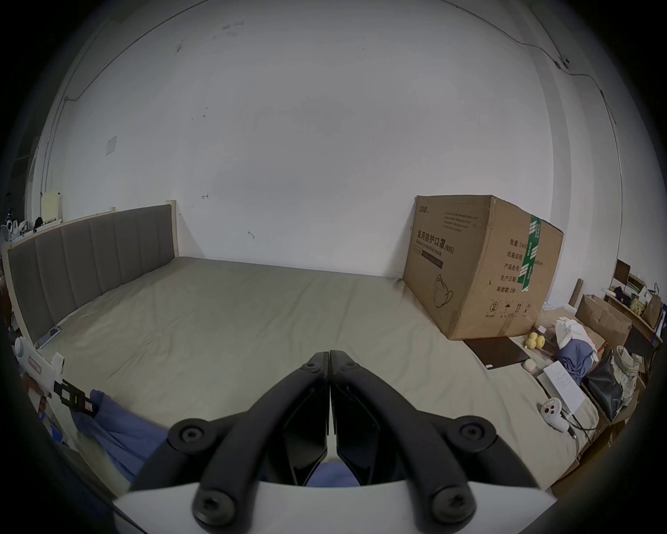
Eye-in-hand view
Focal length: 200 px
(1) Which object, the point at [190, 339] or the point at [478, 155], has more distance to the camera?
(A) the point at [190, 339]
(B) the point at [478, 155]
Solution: B
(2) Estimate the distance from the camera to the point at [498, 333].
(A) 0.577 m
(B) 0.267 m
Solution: A
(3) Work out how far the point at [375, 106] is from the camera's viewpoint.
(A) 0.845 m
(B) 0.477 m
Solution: A
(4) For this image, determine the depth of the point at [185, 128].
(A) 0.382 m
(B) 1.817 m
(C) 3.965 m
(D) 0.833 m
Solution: D
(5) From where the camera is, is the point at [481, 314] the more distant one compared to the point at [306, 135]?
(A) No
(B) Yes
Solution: A
